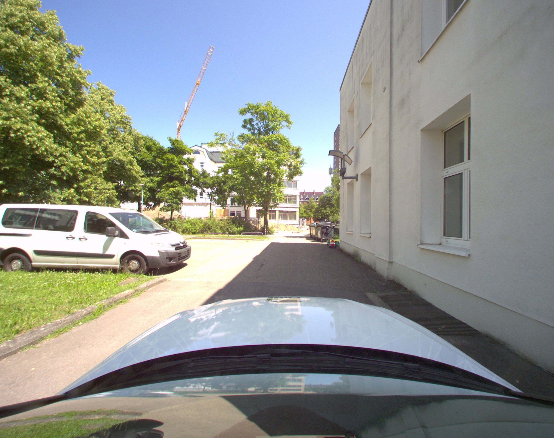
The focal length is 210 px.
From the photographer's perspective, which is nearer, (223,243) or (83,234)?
(83,234)

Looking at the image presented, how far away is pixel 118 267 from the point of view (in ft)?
18.2

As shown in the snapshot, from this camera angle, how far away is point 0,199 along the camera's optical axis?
9435 mm

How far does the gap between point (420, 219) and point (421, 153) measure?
1.30m

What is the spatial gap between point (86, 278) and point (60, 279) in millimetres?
397

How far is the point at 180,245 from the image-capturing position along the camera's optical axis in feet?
20.9

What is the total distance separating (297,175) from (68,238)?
22.1 m

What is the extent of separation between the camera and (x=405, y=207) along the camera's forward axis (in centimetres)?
464

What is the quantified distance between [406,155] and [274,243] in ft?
33.4

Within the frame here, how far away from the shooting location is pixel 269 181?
21114 mm

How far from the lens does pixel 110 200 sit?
48.0 feet

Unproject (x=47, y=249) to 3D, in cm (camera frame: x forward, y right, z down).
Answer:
(546, -615, 81)

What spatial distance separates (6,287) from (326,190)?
6320 centimetres

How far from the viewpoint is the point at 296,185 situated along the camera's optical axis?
5581 cm

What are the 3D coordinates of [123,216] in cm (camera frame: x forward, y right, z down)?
(705, -537, -5)

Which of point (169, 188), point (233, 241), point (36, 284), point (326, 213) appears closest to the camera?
point (36, 284)

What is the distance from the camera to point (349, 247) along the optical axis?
9244 mm

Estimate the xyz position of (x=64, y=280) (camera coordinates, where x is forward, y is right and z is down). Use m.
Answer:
(4.38, -4.59, 1.31)

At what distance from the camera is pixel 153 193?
72.5 feet

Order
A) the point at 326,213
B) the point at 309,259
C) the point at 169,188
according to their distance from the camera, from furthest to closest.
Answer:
the point at 326,213
the point at 169,188
the point at 309,259

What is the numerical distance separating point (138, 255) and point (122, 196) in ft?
67.4

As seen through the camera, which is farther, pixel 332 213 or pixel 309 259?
pixel 332 213

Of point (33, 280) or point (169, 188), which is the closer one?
point (33, 280)
